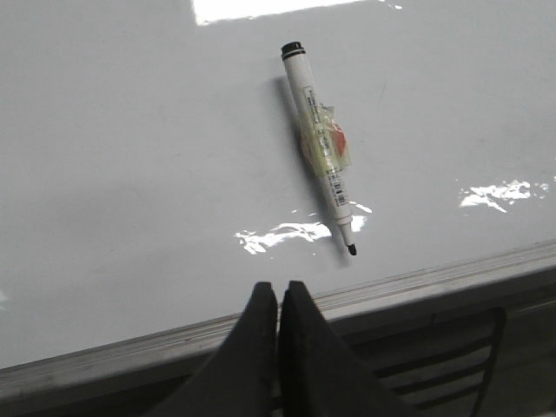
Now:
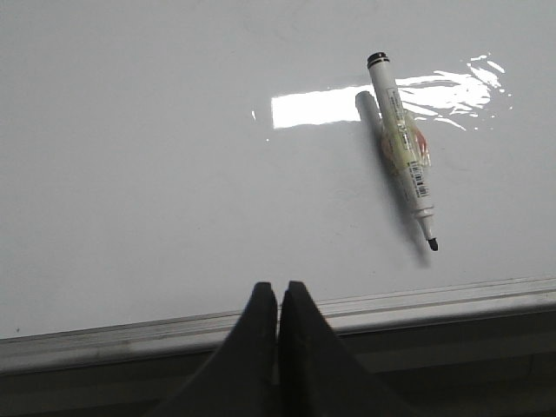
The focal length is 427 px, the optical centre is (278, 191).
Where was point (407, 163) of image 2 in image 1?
[326, 171]
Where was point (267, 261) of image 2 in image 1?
[188, 278]
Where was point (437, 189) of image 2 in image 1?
[357, 185]
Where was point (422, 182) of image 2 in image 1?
[341, 189]
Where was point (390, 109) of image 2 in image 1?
[307, 110]
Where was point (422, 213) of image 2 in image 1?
[341, 221]
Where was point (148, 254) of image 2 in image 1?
[59, 284]
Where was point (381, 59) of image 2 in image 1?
[298, 51]
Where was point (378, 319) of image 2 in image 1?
hidden
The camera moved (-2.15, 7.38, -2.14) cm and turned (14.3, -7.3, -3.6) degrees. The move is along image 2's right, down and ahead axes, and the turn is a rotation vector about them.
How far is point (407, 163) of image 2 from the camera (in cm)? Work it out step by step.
Same point in image 1: (326, 171)
Lens distortion: small
With the camera's turn undone = (326, 171) rotated by (-14.3, 7.3, 3.6) degrees = (382, 285)
Disparity in y = 285 - 163 = 122 px
Pixels from centre = 285 - 191 = 94 px
Depth = (focal length × move down - pixels from centre × move ahead) / disparity = (427 × 7.38 - 94 × (-2.14)) / 122 = (3151.26 - (-201.16)) / 122 = 3352.42 / 122 = 27.5 cm
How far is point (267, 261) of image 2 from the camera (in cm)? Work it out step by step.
Same point in image 1: (188, 278)
Lens distortion: small
With the camera's turn undone = (188, 278) rotated by (-14.3, 7.3, 3.6) degrees = (230, 390)
Disparity in y = 390 - 261 = 129 px
Pixels from centre = 390 - 191 = 199 px
Depth = (focal length × move down - pixels from centre × move ahead) / disparity = (427 × 7.38 - 199 × (-2.14)) / 129 = (3151.26 - (-425.86)) / 129 = 3577.12 / 129 = 27.7 cm
